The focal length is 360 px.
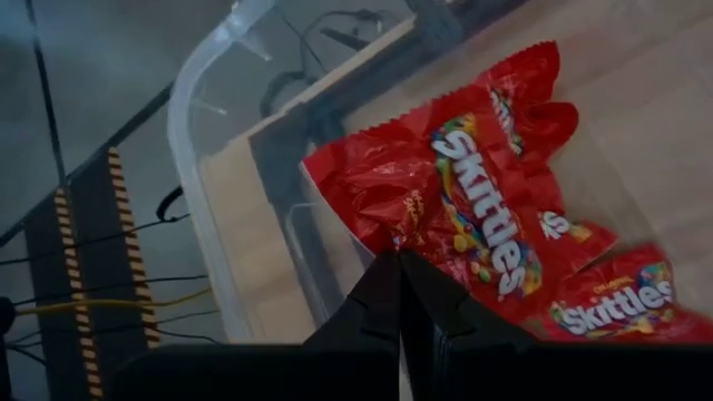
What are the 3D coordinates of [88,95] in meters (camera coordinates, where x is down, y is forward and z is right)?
(-0.634, 2.087, -1.583)

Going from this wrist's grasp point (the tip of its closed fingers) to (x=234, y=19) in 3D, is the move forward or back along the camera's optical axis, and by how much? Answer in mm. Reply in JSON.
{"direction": "forward", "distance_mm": 33}

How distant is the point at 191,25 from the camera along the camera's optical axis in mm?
1703

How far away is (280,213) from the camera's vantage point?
29.0 cm

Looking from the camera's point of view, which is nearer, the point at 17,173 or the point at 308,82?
the point at 308,82

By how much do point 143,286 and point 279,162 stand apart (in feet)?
6.040

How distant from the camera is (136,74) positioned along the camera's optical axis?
74.15 inches

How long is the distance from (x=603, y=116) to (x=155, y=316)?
6.285 feet

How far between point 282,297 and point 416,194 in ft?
0.755

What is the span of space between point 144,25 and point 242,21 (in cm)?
221.6

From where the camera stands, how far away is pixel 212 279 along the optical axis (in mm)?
348

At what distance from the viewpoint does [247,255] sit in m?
0.328

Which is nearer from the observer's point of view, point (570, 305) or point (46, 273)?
point (570, 305)

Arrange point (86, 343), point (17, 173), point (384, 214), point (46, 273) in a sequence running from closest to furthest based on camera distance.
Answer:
point (384, 214) → point (86, 343) → point (46, 273) → point (17, 173)

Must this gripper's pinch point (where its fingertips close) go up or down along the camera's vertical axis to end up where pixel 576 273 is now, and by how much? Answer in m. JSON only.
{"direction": "down", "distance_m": 0.020}

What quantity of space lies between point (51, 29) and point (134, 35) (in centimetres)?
91.5

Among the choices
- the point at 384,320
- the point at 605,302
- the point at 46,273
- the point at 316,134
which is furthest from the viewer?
the point at 46,273

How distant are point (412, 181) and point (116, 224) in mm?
2189

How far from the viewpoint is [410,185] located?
11.1cm

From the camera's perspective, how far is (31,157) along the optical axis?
7.734 feet

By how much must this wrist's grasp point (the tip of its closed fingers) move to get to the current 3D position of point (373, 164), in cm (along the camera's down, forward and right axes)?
(-3.1, 0.5, -0.5)

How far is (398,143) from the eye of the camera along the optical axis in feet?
0.381

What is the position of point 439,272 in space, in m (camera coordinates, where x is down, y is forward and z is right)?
(0.017, 0.087, 0.019)

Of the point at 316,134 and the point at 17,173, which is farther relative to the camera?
the point at 17,173

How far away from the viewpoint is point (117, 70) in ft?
6.443

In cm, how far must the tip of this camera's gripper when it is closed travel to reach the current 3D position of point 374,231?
1.2

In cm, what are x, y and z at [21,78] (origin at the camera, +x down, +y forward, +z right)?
(-86.5, 247.0, -233.1)
